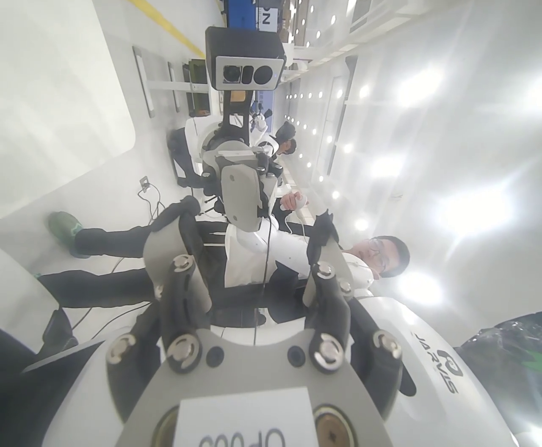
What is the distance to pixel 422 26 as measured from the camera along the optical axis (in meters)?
3.558

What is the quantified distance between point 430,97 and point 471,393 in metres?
4.980

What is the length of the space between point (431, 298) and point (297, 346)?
15.634 ft

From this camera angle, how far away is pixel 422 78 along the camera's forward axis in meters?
3.573

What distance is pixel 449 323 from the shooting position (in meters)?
3.163

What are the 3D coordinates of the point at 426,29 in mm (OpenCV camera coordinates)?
(3083, -3572, 3503)

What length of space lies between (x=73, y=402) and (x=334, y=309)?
38.2cm

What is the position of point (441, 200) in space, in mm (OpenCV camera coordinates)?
(3180, -388, 3314)

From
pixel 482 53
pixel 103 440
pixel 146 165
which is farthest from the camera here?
pixel 482 53

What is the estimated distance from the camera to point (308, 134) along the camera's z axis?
21.801 ft

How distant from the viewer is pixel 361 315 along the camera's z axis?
83 mm

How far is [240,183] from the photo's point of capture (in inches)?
7.29

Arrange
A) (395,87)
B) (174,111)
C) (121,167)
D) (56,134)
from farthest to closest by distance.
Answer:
(395,87) → (174,111) → (121,167) → (56,134)

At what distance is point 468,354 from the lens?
1.219ft

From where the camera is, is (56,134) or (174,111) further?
(174,111)

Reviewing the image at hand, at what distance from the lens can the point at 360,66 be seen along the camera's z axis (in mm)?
4788

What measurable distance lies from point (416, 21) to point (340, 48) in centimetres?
166.2

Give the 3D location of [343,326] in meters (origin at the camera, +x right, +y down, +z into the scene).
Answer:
(0.030, 0.038, 0.069)

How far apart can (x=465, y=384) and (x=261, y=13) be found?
645.7 cm

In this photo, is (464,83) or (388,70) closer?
(464,83)

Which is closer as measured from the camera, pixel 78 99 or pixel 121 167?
pixel 78 99

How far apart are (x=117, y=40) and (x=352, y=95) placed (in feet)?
17.921

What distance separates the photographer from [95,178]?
3.985 ft
